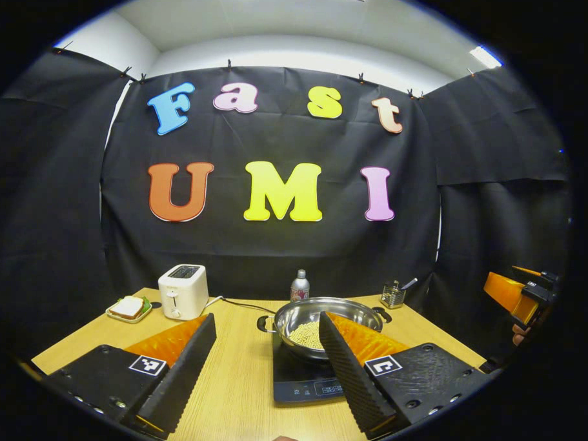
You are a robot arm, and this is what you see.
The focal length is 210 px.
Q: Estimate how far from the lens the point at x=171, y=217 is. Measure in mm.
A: Estimated at 793 millimeters.
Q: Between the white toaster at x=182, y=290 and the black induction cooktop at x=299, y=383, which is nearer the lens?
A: It's the black induction cooktop.
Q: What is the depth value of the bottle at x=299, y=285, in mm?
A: That's 631 millimeters.
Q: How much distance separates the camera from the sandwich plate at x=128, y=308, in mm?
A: It's about 446 millimeters away.
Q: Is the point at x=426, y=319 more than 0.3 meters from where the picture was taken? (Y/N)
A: Y
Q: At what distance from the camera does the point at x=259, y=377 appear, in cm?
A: About 32 centimeters.
